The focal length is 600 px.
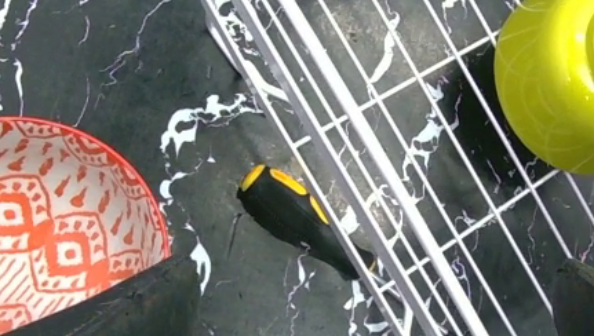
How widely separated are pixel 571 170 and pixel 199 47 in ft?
0.716

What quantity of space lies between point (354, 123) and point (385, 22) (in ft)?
0.587

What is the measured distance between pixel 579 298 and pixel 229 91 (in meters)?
0.253

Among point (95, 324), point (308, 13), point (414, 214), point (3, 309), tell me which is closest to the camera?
point (95, 324)

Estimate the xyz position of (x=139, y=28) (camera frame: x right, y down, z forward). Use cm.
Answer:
(-8.3, -7.5, 34.1)

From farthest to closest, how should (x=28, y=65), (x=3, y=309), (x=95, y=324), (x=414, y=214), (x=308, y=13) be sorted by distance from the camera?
(x=308, y=13)
(x=28, y=65)
(x=3, y=309)
(x=414, y=214)
(x=95, y=324)

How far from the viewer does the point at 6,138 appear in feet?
0.842

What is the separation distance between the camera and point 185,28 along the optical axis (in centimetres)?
34.5

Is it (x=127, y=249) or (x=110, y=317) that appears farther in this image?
(x=127, y=249)

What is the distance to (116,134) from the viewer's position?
330 mm

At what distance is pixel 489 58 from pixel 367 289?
167 mm

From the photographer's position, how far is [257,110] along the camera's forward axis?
0.345m

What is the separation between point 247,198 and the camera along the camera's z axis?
322 mm

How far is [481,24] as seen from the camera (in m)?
0.376

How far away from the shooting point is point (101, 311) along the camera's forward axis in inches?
4.31

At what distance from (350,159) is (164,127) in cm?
10.4

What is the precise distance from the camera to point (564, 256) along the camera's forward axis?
0.363 metres

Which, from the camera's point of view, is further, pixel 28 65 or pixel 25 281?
pixel 28 65

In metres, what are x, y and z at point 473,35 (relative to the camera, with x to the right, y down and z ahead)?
(0.113, -0.085, 0.374)

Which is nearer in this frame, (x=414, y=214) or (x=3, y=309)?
(x=414, y=214)

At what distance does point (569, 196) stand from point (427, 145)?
4.10 inches

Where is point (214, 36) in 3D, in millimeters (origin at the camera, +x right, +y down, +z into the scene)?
(-44, -73, 347)

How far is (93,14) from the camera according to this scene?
33.8cm
